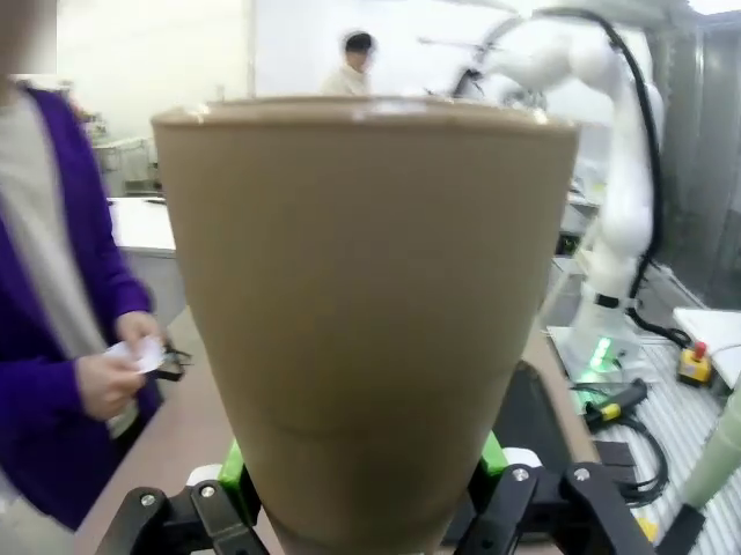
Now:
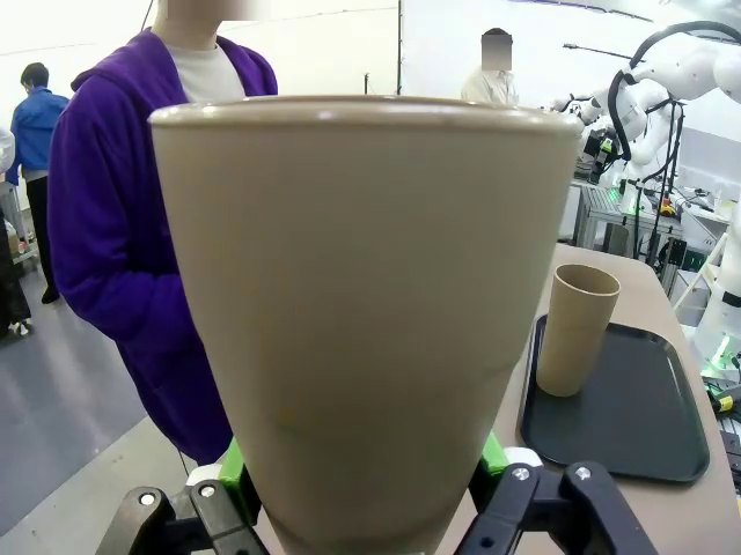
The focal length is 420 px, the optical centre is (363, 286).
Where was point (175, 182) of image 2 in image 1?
on the gripper
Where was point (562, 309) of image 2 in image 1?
hidden
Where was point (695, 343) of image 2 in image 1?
[570, 348]
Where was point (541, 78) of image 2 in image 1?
[397, 74]
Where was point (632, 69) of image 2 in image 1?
[481, 65]
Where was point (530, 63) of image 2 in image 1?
[386, 60]
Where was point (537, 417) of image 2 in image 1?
hidden
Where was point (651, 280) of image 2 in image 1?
hidden
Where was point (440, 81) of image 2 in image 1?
[294, 86]
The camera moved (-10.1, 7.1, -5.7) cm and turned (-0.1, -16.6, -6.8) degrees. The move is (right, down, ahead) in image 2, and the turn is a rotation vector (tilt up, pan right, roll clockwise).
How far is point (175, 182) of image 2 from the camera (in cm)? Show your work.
Match in image 1: it moves with the camera, so can't triangulate
Depth by eye ≈ 5.5 cm
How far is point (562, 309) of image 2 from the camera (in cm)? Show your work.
Match in image 1: hidden, so can't triangulate
Depth by eye ≈ 45.0 cm
